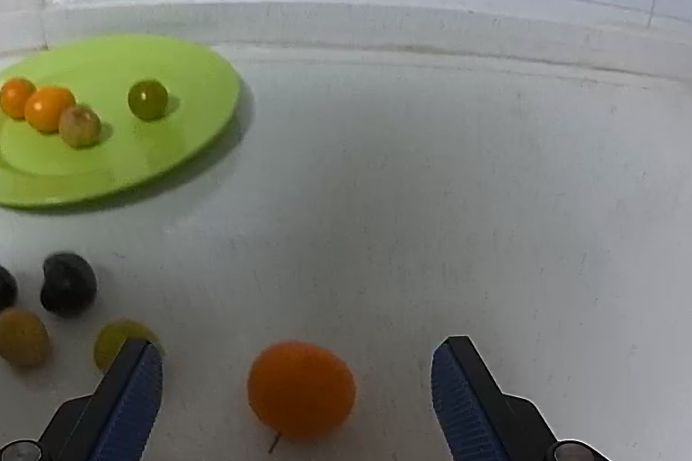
Side to side, the width of the large orange at (300, 385) is about 3.9 cm.
Seen from the camera, the large orange at (300, 385) lies at a depth of 18.4 cm.
